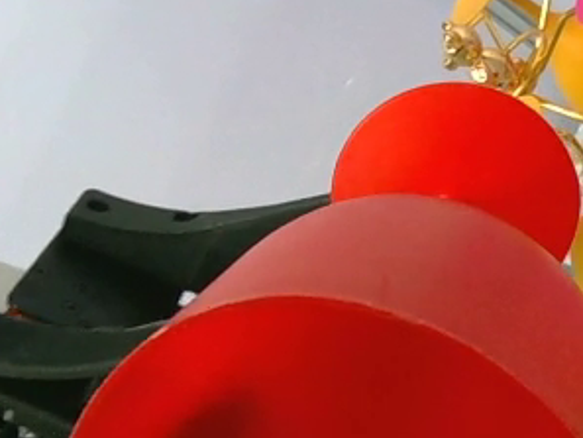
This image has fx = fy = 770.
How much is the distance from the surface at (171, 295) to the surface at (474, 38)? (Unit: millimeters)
I get 220 mm.
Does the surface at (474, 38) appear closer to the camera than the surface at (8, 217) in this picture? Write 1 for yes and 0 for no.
1
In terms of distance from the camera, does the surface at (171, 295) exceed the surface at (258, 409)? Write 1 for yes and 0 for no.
1
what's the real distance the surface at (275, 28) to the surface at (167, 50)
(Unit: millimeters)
Looks like 125 mm.
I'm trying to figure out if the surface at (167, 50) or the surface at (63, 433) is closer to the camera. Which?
The surface at (63, 433) is closer.
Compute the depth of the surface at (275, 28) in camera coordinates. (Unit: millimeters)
913 mm or so.
